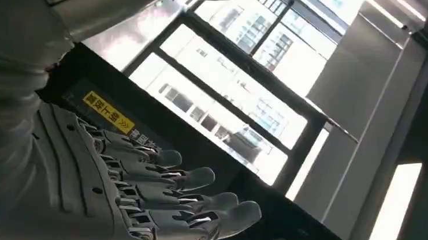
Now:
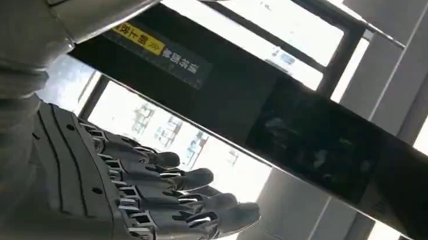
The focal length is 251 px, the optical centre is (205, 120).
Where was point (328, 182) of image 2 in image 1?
out of view
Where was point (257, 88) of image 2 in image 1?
[217, 178]
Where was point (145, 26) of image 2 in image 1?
[118, 105]
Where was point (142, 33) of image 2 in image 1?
[114, 110]
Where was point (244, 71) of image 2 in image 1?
[206, 160]
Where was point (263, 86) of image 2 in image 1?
[222, 176]
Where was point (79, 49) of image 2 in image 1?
hidden
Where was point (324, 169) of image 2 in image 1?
out of view
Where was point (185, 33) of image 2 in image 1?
[155, 116]
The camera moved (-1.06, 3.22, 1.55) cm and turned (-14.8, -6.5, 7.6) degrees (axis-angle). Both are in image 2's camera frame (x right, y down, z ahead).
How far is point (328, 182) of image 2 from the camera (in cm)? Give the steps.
Match in image 1: out of view, so can't triangulate
Estimated depth ≈ 38.7 cm
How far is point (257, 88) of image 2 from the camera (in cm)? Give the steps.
Match in image 1: (217, 178)
Lens distortion: small
Without the rotation = (217, 178) rotated by (14.8, 6.5, -7.6) degrees = (248, 109)
Disparity in y = 109 - 88 = 21 px
Pixels from centre = 109 - 120 = -11 px
Depth = (focal length · move down - pixels from centre · move ahead) / disparity = (251 · 3.22 - (-11) · 1.55) / 21 = (808.22 - (-17.05)) / 21 = 825.27 / 21 = 39.3 cm
